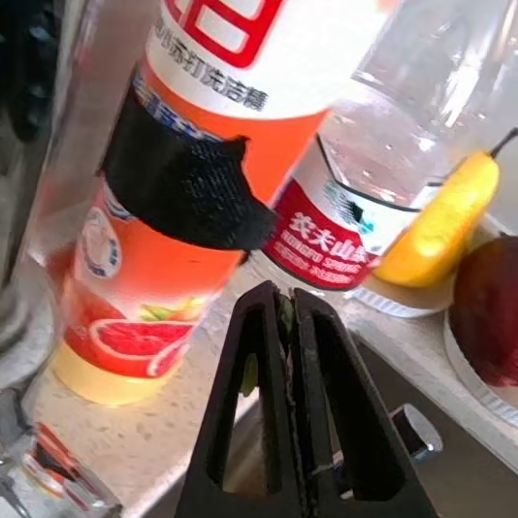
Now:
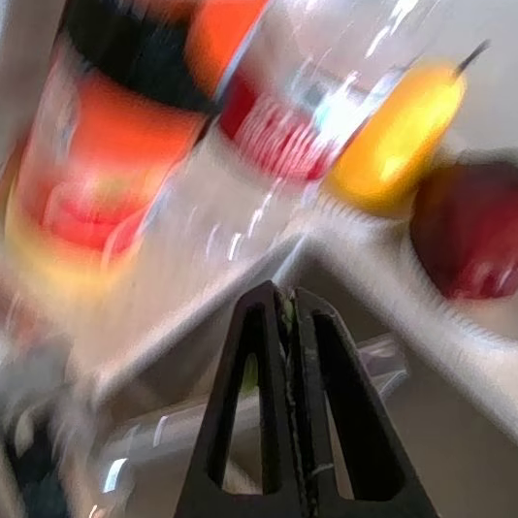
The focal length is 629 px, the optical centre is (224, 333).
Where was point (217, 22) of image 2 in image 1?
[259, 168]
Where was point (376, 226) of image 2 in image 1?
[418, 318]
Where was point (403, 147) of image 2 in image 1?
[441, 229]
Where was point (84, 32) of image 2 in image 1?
[125, 180]
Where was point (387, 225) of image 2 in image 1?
[428, 315]
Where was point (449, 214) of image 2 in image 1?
[491, 301]
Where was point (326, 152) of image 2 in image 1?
[367, 262]
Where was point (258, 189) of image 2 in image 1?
hidden
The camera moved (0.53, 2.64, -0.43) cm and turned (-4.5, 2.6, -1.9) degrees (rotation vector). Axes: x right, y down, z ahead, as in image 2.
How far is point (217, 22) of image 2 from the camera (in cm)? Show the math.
Same point in image 1: (259, 168)
Lens distortion: small
Without the rotation = (259, 168) rotated by (4.5, -2.6, 1.9) degrees = (237, 115)
Parallax in y = 115 - 22 = 93 px
Pixels from centre = 115 - 333 = -218 px
Depth = (focal length × move down - pixels from centre × move ahead) / parallax = (629 × 2.64 - (-218) × (-0.43)) / 93 = (1660.56 - 93.74) / 93 = 1566.82 / 93 = 16.8 cm
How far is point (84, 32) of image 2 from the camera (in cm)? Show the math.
Same point in image 1: (125, 180)
Lens distortion: small
Without the rotation = (125, 180) rotated by (4.5, -2.6, 1.9) degrees = (99, 121)
Parallax in y = 121 - 32 = 89 px
Pixels from centre = 121 - 333 = -212 px
Depth = (focal length × move down - pixels from centre × move ahead) / parallax = (629 × 2.64 - (-212) × (-0.43)) / 89 = (1660.56 - 91.16) / 89 = 1569.4 / 89 = 17.6 cm
